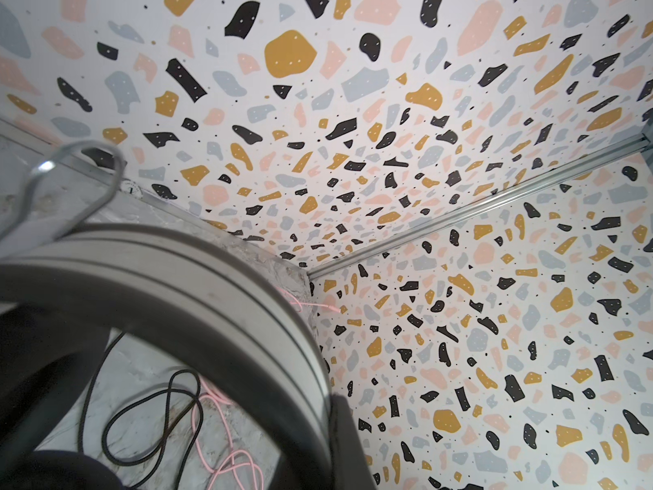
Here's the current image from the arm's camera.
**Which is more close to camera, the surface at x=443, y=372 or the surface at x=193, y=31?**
The surface at x=193, y=31 is nearer the lens.

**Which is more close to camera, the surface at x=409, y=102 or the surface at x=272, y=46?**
The closer one is the surface at x=272, y=46.

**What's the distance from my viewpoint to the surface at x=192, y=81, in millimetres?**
Roughly 370 millimetres.

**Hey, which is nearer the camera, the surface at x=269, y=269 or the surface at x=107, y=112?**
The surface at x=107, y=112 is nearer.

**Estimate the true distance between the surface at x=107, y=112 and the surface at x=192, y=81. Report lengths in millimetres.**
It comes to 126 millimetres.

